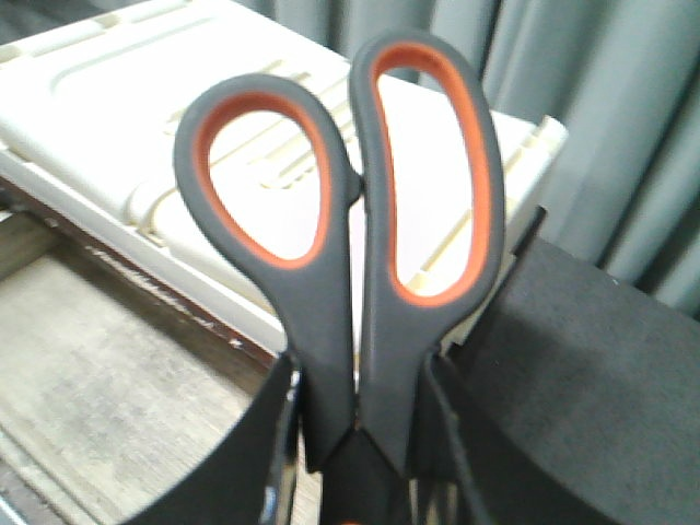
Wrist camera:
Guess how far the spot at (481,108) is from the lens. [millimeters]
132 mm.
How far does the spot at (393,336) sit from the grey-and-orange-handled scissors at (339,218), in millimeters?
That's roughly 29 mm.
Is the grey-and-orange-handled scissors at (339,218) less than 180 mm away from where the picture was taken?
Yep
From this vantage point, how far off is the spot at (191,243), in millimeters?
Its depth is about 281 mm.
Work out how far the spot at (393,336) is from the camera's viewpoint. [millimeters]
Depth: 117 mm.
